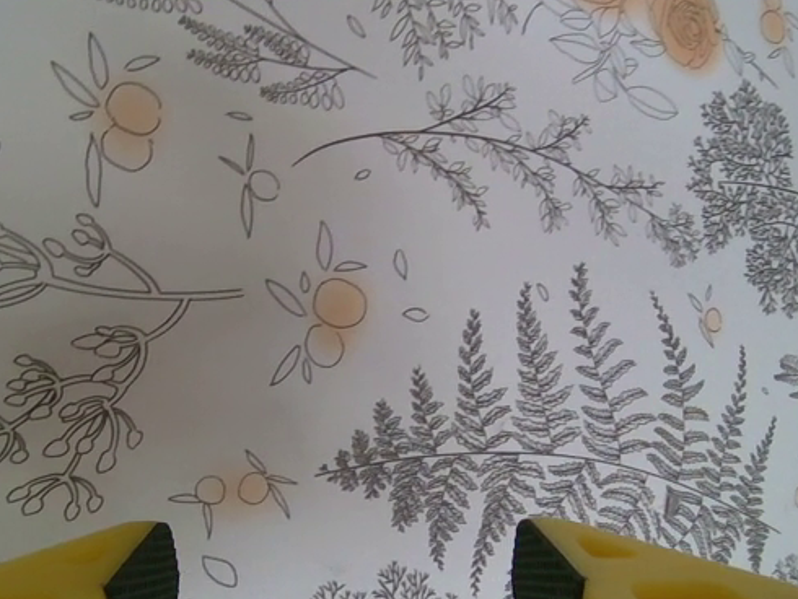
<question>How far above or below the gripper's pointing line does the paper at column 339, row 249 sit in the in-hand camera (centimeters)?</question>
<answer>up by 2.3 centimetres</answer>
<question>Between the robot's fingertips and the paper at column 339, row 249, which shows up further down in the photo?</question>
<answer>the robot's fingertips</answer>
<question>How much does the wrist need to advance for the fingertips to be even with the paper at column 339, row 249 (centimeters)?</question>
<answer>6.4 centimetres</answer>
